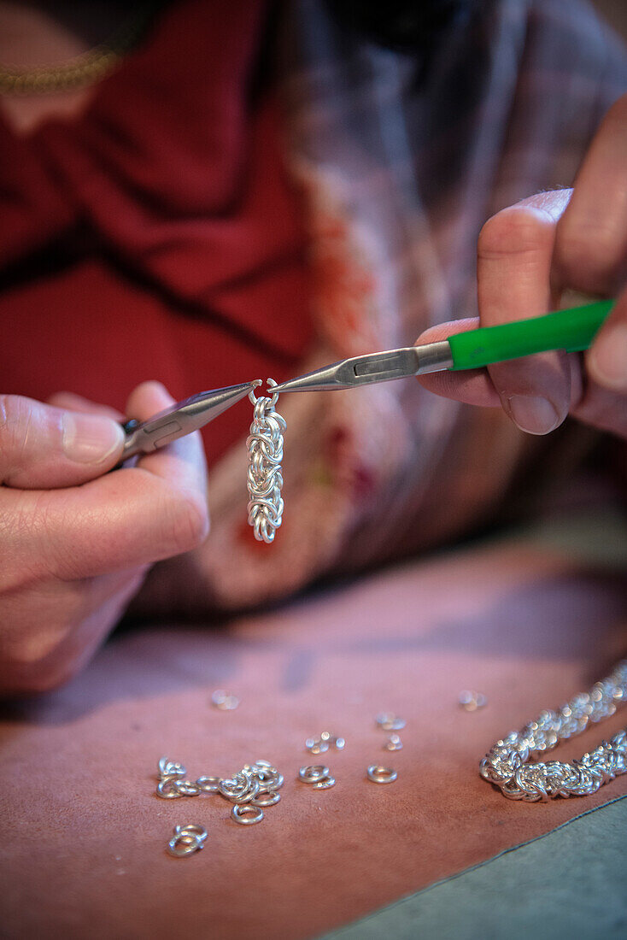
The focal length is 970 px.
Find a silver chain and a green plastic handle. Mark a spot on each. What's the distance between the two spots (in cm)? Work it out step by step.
Silver chain: pixel (265, 467), depth: about 23.3 cm
Green plastic handle: pixel (530, 336), depth: about 20.6 cm
Gap in the image plane: about 6.4 cm
Depth gap = 23.3 - 20.6 = 2.7 cm
Total distance = sqrt(gap in the image plane^2 + depth gap^2) = sqrt(6.4^2 + 2.7^2) = 6.9 cm
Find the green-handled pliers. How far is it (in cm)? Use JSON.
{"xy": [460, 350], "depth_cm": 21.0}
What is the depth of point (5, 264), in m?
0.291
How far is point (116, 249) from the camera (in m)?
0.305
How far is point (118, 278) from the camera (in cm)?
31.2
